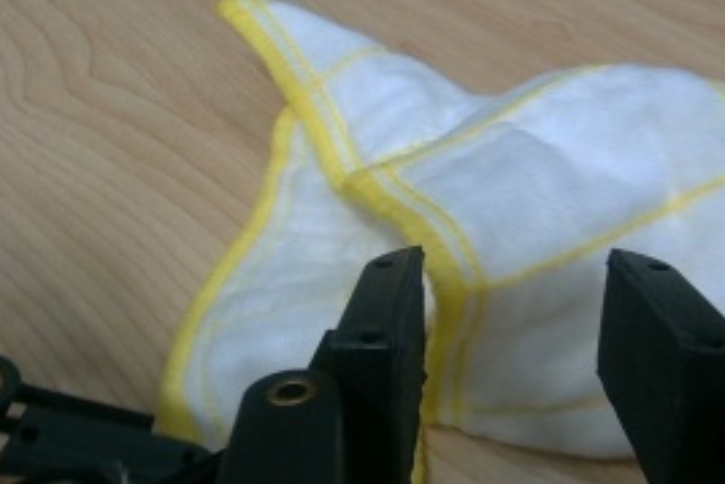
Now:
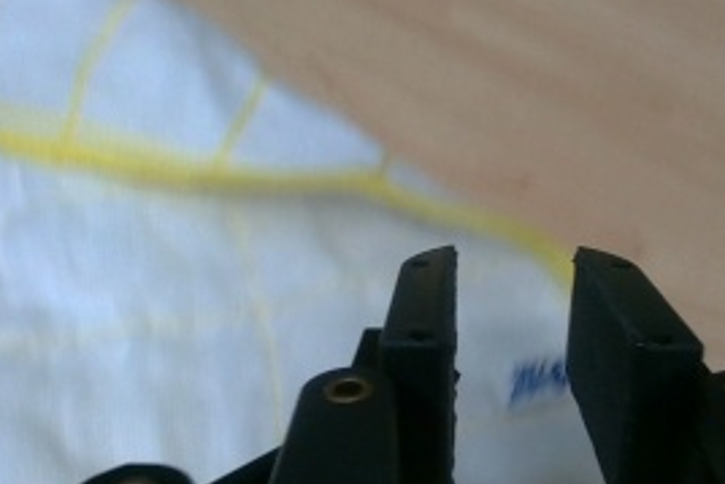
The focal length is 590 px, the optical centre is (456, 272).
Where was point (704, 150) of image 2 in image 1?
out of view
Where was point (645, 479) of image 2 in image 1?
on the gripper
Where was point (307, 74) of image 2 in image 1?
hidden
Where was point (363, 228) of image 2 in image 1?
hidden
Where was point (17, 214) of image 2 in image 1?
hidden
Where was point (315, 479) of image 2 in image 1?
on the gripper
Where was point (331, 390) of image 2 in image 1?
on the gripper
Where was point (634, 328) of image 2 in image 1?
on the gripper
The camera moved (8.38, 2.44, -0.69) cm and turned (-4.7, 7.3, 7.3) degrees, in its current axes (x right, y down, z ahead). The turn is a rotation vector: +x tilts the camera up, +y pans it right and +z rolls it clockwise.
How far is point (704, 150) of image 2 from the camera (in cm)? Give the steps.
In image 1: out of view, so can't triangulate
Estimated depth ≈ 20.9 cm
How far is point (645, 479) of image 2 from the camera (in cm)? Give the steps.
In image 1: it moves with the camera, so can't triangulate
Estimated depth ≈ 7.7 cm
